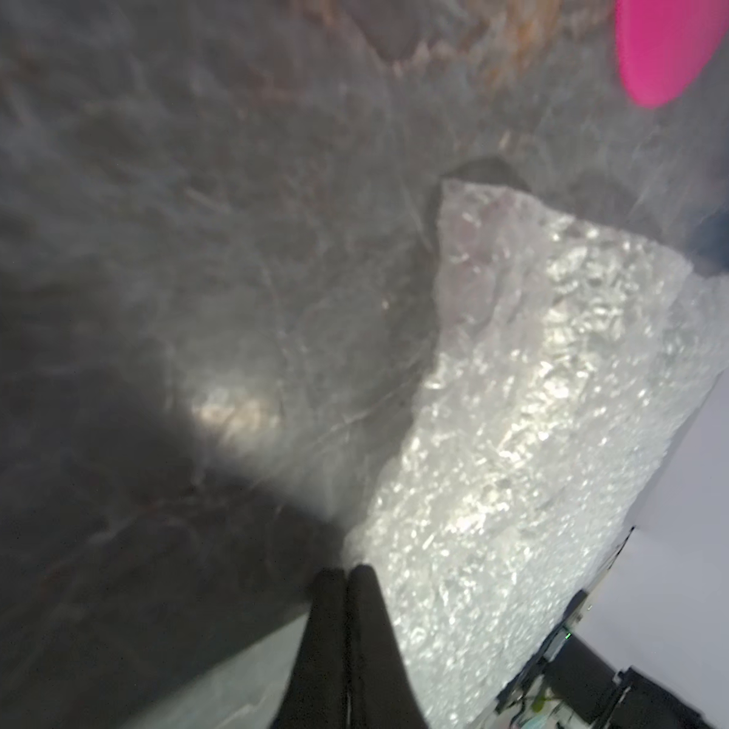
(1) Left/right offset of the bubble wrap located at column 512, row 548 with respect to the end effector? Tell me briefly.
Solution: 3.2 inches to the right or so.
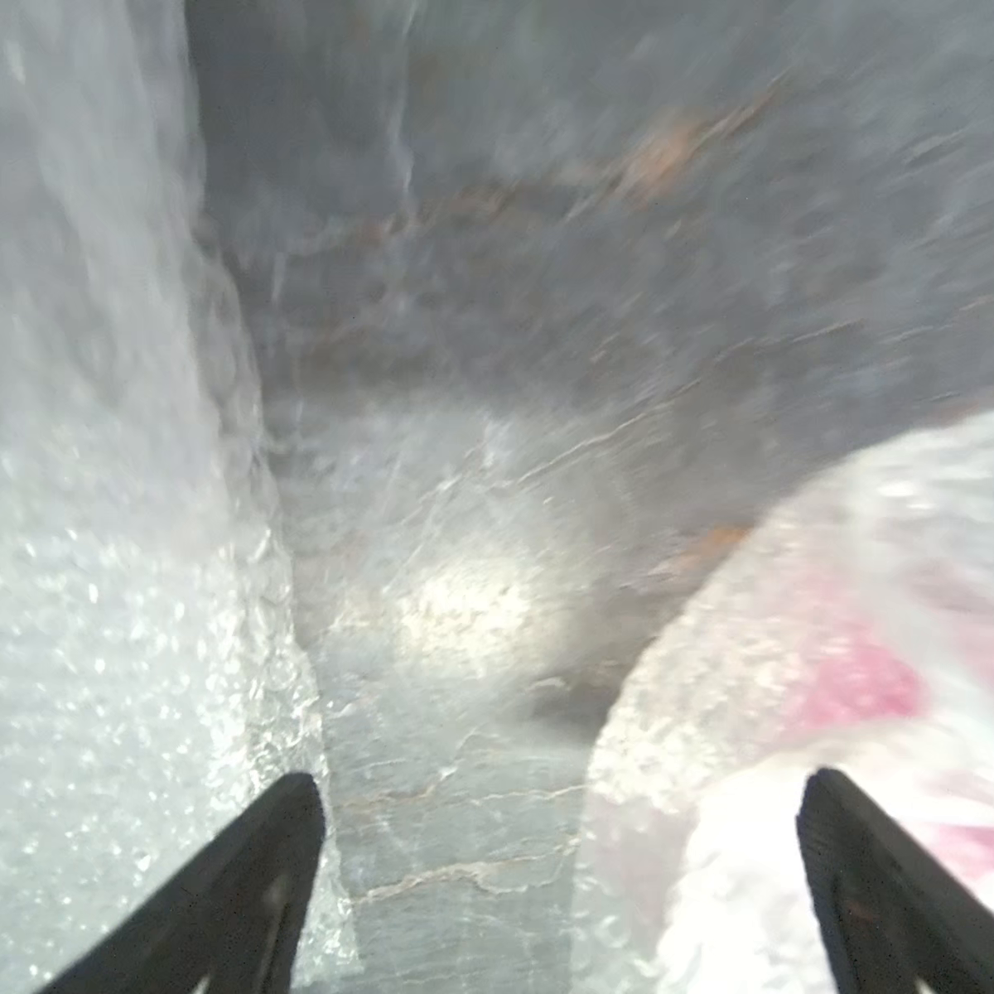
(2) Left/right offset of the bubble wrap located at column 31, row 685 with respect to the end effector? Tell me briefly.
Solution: 5.1 inches to the left or so.
